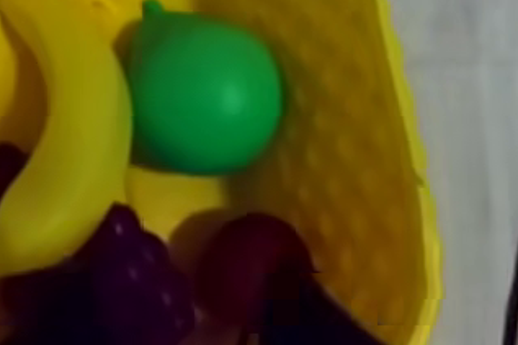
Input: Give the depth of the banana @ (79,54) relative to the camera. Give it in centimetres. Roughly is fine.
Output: It's 26 centimetres away.
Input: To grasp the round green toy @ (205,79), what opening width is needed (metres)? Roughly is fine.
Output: Close to 0.07 metres.
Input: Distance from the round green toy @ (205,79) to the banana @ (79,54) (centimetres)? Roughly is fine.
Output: About 5 centimetres, straight-line.
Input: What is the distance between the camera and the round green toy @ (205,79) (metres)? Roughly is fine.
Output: Roughly 0.26 metres.
